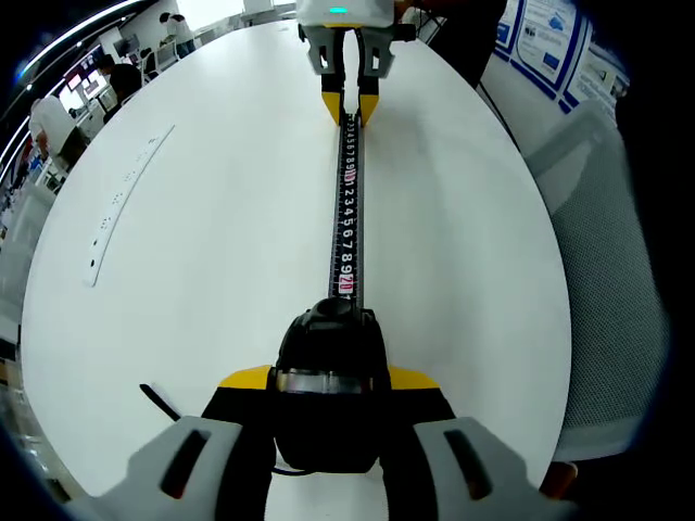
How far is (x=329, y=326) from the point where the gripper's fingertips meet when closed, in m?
0.046

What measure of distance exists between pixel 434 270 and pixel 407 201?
69 mm

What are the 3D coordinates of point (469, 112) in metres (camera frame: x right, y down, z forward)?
(0.225, -0.261, 0.277)

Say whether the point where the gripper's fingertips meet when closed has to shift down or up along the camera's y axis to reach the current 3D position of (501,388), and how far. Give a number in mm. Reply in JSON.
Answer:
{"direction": "down", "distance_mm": 43}

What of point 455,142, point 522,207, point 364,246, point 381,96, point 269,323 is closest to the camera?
point 269,323

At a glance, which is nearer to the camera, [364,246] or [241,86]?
[364,246]

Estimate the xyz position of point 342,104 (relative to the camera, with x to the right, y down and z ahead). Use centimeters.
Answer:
(0.6, -18.2, 21.4)

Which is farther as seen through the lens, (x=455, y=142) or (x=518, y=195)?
(x=455, y=142)

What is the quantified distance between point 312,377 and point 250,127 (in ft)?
0.989

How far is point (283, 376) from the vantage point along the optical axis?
0.251 feet

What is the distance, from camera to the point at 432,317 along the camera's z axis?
16.0cm

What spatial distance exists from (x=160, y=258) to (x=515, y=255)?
1.157 feet

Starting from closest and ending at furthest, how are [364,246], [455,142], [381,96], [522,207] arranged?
[364,246] < [522,207] < [455,142] < [381,96]

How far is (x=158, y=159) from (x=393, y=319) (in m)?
0.380

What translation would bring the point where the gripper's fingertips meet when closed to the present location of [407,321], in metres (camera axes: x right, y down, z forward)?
(0.048, -0.018, 0.044)

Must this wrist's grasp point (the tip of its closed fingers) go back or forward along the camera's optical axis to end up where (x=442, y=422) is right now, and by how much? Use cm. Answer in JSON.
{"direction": "back", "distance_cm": 5.7}

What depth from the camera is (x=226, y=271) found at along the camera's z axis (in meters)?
0.173

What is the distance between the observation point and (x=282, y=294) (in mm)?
167

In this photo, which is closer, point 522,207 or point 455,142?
point 522,207

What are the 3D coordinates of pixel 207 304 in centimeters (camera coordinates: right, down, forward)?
(-10.4, 3.1, 16.3)

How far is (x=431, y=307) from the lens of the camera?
0.163 metres

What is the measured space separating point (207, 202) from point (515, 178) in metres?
0.370

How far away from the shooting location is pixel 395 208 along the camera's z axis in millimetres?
195

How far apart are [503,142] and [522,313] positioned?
0.268 m

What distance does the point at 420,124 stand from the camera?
0.817ft

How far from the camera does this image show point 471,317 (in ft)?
0.520

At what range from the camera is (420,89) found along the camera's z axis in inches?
11.74
